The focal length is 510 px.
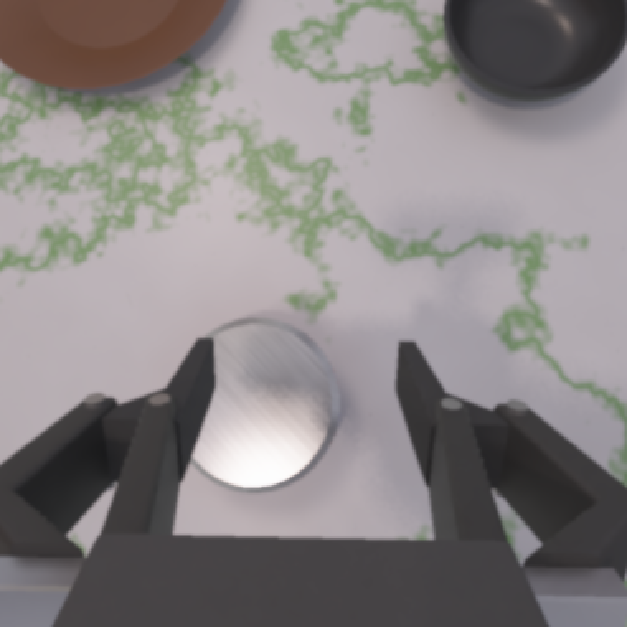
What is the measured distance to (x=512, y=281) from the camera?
0.287m

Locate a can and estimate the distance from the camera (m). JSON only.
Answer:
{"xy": [266, 406], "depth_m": 0.250}

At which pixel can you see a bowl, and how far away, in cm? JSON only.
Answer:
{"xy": [535, 18], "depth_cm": 30.4}

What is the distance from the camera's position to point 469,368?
282 millimetres

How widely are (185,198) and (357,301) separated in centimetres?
12.1

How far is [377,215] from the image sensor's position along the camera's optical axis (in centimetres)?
29.6

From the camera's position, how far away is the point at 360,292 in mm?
290

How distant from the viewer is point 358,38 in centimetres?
31.2

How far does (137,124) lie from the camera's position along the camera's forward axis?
31.2 centimetres

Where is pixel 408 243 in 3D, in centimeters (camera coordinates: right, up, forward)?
(5.5, 4.2, 29.3)

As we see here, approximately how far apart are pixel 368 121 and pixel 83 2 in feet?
0.685

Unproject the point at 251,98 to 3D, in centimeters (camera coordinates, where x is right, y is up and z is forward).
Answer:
(-3.9, 13.7, 31.1)

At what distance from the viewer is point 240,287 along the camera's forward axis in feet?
0.966

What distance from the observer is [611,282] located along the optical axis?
0.932 ft
